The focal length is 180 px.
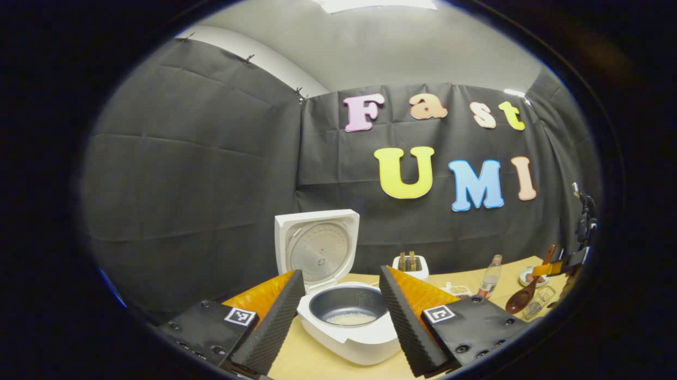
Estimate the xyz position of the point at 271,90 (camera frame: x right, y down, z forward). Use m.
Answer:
(-0.487, -0.827, 1.009)

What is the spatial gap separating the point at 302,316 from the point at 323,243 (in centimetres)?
23.5

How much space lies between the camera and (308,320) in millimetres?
294

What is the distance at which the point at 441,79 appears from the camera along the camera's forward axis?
5.855ft

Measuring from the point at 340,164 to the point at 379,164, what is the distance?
242 millimetres

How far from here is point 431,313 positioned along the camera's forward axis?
2.28 inches

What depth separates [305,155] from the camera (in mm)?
1203

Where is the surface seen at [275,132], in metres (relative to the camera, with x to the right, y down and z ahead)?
(-0.416, -0.431, 1.045)

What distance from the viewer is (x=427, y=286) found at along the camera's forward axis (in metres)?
0.093

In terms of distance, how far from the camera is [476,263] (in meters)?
0.656

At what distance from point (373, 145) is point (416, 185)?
0.382m

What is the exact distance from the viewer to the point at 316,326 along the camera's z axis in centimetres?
27.4

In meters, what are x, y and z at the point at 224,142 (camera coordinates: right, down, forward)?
(-0.561, -0.273, 0.700)

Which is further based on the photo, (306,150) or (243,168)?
(306,150)

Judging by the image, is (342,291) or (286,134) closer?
(342,291)

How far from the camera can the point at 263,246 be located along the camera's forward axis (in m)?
0.859

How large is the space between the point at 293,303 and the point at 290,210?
1.044 m

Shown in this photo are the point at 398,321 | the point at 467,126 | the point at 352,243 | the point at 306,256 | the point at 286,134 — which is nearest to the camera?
the point at 398,321

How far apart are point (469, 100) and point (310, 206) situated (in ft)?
4.624

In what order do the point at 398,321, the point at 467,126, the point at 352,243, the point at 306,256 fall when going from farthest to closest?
1. the point at 467,126
2. the point at 352,243
3. the point at 306,256
4. the point at 398,321

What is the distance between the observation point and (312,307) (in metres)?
0.347

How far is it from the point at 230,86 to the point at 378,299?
1.302 metres
